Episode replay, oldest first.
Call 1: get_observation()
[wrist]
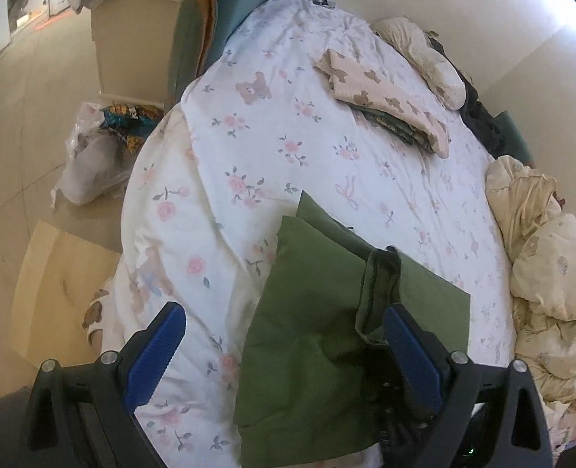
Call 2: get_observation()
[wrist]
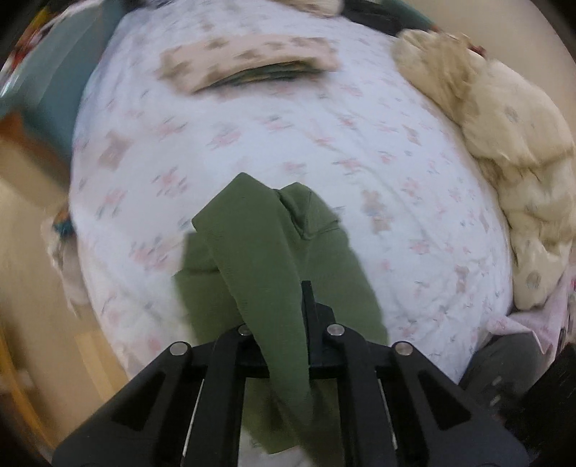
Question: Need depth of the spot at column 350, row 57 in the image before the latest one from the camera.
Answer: Depth: 0.59 m.

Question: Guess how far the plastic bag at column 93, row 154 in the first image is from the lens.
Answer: The plastic bag at column 93, row 154 in the first image sits about 0.52 m away.

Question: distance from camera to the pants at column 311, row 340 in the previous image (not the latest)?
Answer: Its depth is about 0.23 m.

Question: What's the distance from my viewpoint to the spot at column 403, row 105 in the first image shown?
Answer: Approximately 0.44 m.

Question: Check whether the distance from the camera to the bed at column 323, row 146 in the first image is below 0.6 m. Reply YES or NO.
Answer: YES

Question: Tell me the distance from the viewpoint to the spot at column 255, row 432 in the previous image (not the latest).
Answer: Maybe 0.17 m.

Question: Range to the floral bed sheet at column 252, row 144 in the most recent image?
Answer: 0.32 m from the camera.

